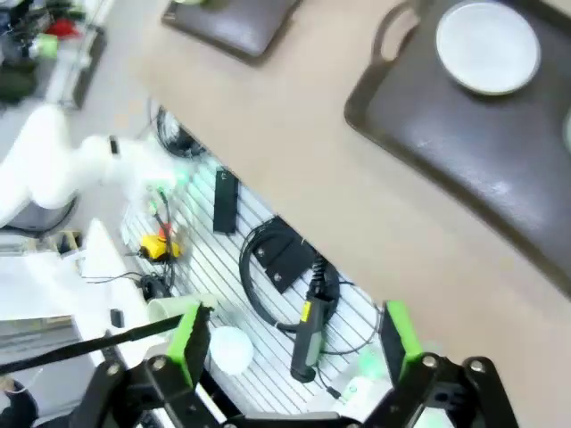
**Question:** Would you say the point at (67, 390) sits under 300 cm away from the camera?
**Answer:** yes

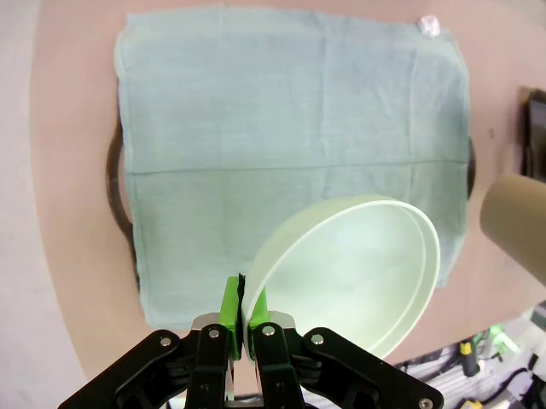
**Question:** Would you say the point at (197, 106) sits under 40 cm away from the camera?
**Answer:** yes

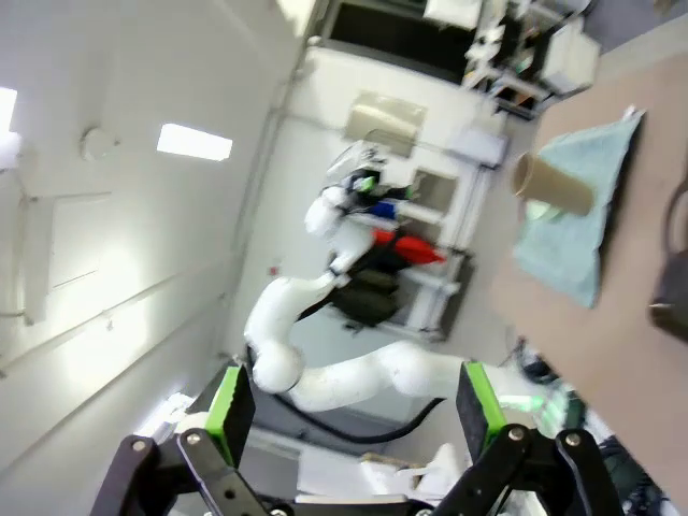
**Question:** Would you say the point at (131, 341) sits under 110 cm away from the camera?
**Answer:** no

